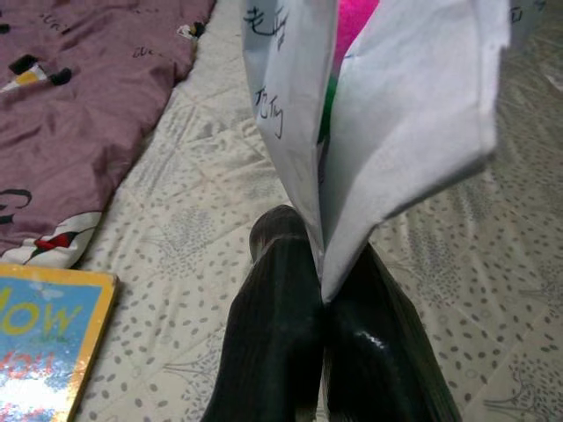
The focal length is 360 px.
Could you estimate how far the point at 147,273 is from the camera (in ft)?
1.347

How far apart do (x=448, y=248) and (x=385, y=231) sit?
0.079 metres

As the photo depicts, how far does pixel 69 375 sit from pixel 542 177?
2.184 feet

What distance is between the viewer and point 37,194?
44.9 cm

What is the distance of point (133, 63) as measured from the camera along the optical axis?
0.666 metres

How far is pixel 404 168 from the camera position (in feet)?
0.203

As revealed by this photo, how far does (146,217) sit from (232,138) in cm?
19.4

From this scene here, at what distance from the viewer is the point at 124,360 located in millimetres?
348

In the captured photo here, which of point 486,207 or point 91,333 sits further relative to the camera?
point 486,207

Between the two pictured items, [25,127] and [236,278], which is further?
[25,127]

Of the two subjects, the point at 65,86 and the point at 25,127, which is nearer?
the point at 25,127

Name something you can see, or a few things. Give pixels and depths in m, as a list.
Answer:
- folded white paper [387, 132]: 0.066 m

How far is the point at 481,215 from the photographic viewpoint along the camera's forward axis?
49.0 cm

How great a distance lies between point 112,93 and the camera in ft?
1.980

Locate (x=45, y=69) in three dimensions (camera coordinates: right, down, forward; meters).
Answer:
(-0.431, -0.255, 0.656)

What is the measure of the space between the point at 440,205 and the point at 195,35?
25.05 inches

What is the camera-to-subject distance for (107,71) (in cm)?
65.5

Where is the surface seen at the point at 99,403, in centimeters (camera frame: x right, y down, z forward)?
(-16.3, 17.4, 32.4)
